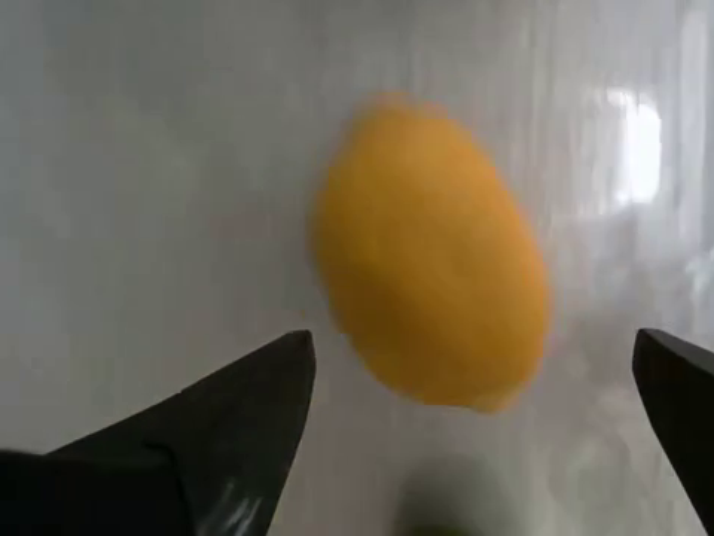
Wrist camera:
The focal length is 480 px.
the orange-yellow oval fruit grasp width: 7.0cm.
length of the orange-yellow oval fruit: 10.4cm.
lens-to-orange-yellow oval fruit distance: 15.5cm.
